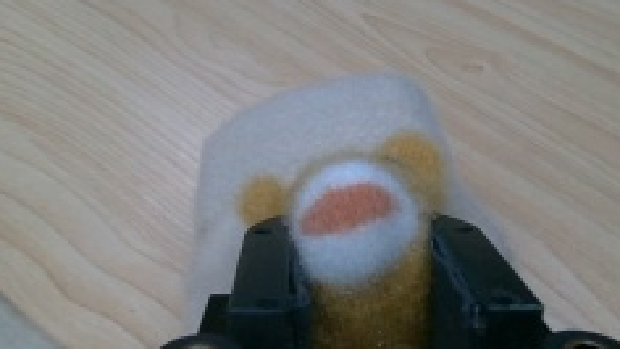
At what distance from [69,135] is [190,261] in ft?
0.276

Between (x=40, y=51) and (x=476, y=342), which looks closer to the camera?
(x=476, y=342)

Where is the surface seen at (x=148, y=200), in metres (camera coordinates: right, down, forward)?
(-0.062, 0.010, 0.220)

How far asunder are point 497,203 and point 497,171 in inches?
0.62

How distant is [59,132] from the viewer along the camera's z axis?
9.55 inches

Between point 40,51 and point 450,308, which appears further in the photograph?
point 40,51

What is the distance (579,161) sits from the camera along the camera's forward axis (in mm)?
232

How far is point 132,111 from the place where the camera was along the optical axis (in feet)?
0.820

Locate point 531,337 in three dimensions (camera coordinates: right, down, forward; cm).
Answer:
(2.8, 2.1, 7.1)

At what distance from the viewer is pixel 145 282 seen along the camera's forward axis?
198 millimetres

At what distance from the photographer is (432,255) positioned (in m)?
0.089

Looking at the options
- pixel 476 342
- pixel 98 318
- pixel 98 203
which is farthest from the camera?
pixel 98 203

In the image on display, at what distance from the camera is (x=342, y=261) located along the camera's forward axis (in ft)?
0.284

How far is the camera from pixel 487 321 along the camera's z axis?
70mm

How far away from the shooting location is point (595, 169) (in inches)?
9.02

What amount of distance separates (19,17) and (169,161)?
0.129 meters

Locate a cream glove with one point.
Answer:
[332,171]
